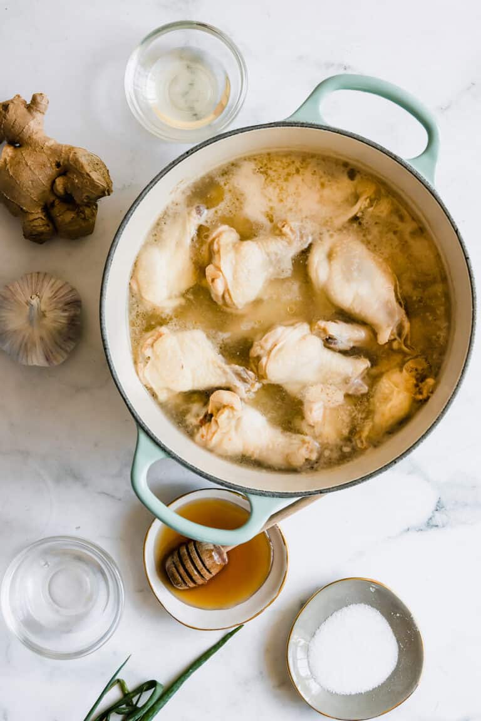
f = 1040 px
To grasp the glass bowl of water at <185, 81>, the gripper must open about 9 cm.
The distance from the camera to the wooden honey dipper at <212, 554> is 79 cm.
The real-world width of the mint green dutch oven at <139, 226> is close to 25 cm.
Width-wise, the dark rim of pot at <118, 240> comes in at 25 cm.
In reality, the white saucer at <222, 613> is 11 cm wide.
